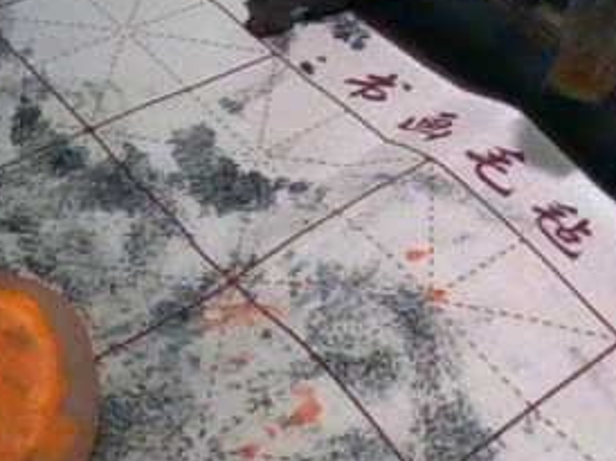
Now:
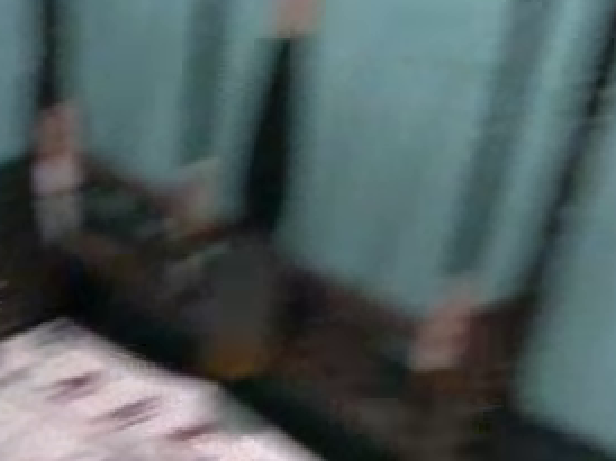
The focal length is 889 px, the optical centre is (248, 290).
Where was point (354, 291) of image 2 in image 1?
out of view
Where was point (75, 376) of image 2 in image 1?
[370, 76]
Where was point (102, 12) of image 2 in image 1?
out of view
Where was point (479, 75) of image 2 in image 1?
out of view
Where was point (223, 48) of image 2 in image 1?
out of view
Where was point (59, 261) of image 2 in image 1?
out of view
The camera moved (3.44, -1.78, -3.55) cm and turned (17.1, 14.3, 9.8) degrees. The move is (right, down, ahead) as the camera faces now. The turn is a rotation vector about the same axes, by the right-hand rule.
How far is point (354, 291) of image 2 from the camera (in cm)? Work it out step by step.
In image 1: out of view, so can't triangulate
Depth by eye ≈ 34.0 cm
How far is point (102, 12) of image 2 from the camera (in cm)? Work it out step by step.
In image 1: out of view, so can't triangulate
Depth by eye ≈ 53.7 cm
